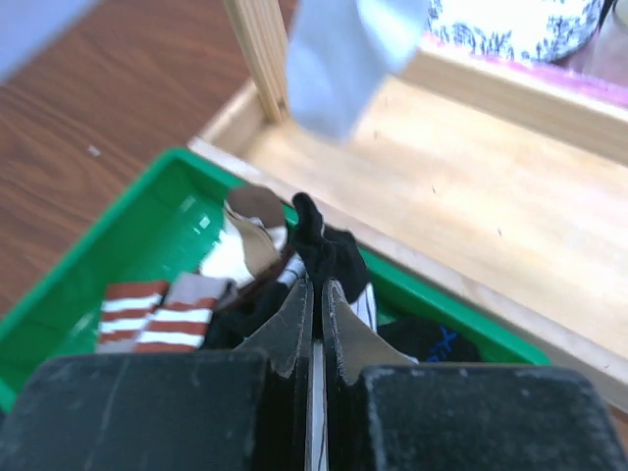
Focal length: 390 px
* **black sock (x, y):** (329, 252)
* **estimated 3D distance, pixel (505, 320) to pixel (356, 317) (centimeters):** 22.0
* **lens-to-pixel (23, 305) distance (centimeters):** 31.1
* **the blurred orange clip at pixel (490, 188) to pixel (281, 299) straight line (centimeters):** Not in frame
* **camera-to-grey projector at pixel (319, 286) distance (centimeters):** Not in the image
